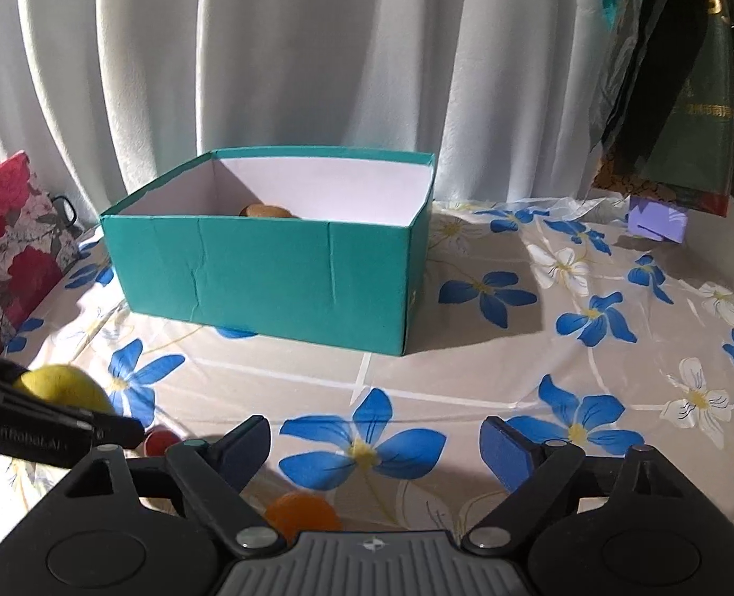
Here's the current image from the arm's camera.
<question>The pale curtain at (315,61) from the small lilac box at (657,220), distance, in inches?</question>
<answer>It comes to 18.4 in.</answer>
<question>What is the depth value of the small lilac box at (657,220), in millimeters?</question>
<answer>I'd estimate 363 mm.</answer>
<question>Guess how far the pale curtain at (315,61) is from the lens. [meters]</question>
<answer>Looks like 0.454 m.</answer>
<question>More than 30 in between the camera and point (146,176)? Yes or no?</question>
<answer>No.</answer>
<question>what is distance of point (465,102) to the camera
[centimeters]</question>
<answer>It's 48.9 cm away.</answer>
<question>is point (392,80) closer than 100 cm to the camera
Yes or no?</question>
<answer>Yes.</answer>
